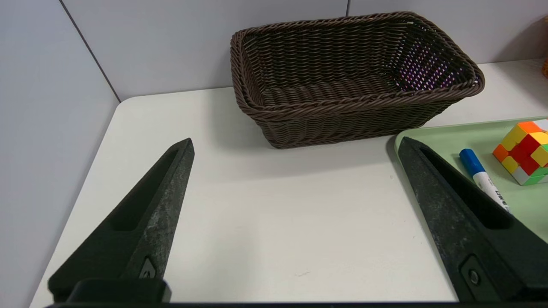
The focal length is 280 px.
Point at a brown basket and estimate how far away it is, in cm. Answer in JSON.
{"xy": [347, 78], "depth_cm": 47.7}
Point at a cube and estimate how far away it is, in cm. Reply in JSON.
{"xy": [520, 152], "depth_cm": 32.7}
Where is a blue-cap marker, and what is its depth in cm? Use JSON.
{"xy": [469, 158], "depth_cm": 34.6}
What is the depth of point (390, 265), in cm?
28.4
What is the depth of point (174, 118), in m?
0.453
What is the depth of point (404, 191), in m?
0.339
